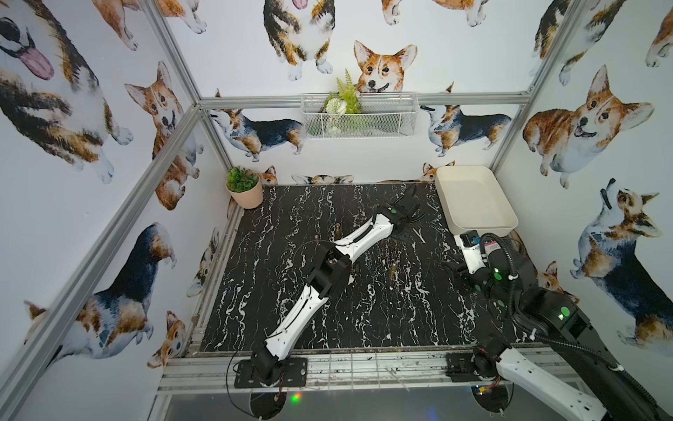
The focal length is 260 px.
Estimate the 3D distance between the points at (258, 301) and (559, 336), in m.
0.815
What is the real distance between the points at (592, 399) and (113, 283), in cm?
103.3
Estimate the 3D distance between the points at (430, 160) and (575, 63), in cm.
55.5
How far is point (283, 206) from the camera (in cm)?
116.9
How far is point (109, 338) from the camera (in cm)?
58.5
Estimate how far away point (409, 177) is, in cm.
125.6
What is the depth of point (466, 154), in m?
1.163
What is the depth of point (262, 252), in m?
1.018
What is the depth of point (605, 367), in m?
0.419
